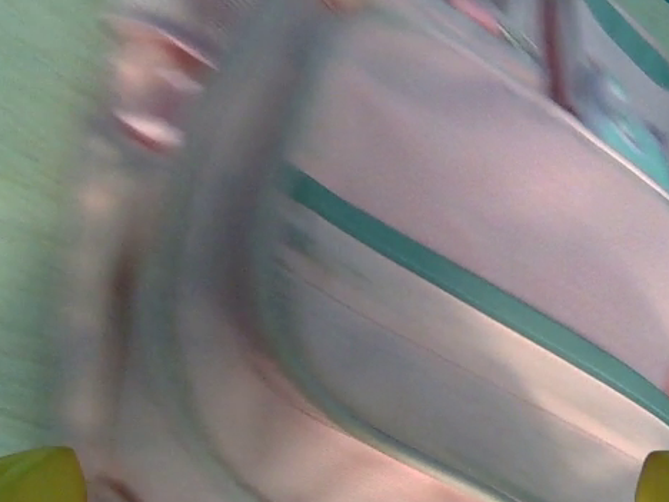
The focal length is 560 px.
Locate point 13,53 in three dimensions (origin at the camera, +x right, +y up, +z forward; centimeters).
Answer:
(-13.5, 8.3, 24.0)

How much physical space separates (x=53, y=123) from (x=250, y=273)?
14.0 cm

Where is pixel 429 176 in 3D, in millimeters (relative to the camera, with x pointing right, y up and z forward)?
(32, 25, 186)

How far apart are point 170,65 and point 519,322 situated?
182mm

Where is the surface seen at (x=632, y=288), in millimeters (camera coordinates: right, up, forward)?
(114, -14, 208)

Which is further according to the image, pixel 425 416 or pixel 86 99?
pixel 86 99

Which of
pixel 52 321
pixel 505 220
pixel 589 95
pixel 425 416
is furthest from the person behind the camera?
pixel 589 95

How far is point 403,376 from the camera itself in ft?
0.538

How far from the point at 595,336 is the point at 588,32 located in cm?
20.3

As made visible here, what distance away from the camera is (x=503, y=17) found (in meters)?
0.272

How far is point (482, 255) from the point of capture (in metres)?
0.184

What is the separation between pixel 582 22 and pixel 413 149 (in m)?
0.197

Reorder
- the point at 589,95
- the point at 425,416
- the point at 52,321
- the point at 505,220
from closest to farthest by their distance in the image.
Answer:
the point at 425,416
the point at 505,220
the point at 52,321
the point at 589,95

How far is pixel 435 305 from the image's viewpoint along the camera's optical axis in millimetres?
172

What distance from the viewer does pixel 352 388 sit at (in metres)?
0.158

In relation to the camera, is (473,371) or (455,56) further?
(455,56)

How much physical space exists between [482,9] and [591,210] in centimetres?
11.7

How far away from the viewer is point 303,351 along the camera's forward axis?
15.6 cm

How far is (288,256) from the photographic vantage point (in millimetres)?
159

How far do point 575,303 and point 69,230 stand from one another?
0.660 feet

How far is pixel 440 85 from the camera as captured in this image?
203 mm

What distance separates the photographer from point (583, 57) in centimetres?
29.1
